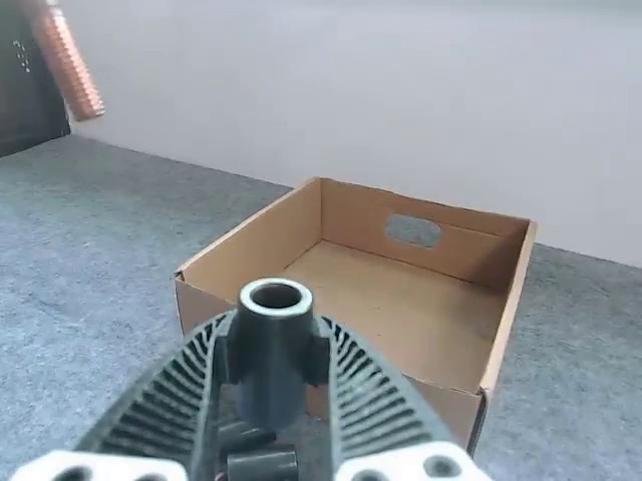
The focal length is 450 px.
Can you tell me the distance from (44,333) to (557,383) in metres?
0.354

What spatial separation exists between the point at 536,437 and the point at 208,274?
22.4cm

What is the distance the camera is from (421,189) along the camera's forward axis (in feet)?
1.659

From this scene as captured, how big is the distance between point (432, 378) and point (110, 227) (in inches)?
14.34

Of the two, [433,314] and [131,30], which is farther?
[131,30]

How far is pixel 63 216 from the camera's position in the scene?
0.505 m

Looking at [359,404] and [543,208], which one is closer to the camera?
[359,404]

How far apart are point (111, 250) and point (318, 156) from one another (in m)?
0.255

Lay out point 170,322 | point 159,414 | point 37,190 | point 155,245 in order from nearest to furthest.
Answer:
point 159,414 → point 170,322 → point 155,245 → point 37,190

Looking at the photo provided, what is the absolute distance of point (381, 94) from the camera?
0.484 metres

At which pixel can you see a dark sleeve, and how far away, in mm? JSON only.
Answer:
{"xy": [274, 346], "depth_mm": 113}

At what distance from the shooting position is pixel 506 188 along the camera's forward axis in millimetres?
463

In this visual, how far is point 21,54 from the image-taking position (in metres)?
0.686

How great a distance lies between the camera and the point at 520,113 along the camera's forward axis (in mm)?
429

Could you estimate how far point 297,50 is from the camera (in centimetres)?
50.9

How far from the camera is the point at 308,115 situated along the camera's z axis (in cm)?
53.9

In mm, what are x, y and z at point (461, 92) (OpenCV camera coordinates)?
(131, -145, 445)

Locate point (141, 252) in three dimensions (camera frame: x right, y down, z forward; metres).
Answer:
(-0.178, 0.011, 0.434)
